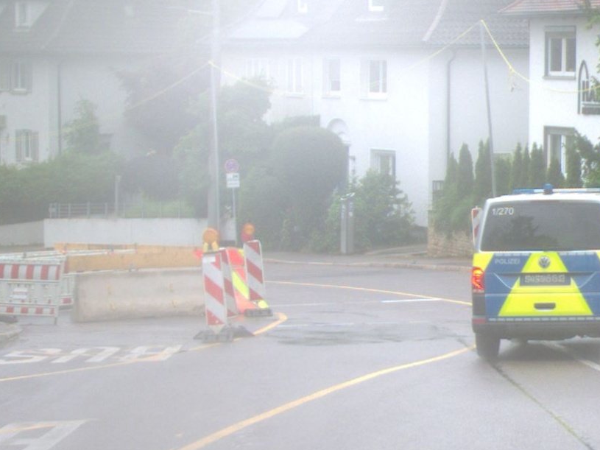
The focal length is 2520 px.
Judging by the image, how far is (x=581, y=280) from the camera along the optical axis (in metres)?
28.6

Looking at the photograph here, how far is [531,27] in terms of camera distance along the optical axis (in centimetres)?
7675

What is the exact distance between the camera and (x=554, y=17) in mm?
69708

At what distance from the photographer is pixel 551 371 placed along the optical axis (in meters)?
26.5

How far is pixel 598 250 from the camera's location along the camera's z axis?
28.6 metres

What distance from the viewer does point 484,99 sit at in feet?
250

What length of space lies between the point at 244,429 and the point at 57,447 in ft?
6.27

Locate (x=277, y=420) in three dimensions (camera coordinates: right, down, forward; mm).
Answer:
(-188, 1587, 20580)

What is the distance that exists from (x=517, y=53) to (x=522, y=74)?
2.24 feet

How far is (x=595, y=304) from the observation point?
92.9 feet

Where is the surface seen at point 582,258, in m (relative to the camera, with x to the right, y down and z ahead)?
(3.20, 0.37, 28.47)

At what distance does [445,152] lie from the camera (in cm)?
7613

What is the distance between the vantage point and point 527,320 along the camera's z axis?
28.8 meters

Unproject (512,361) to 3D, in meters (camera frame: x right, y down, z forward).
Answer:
(2.43, 1.54, 28.72)
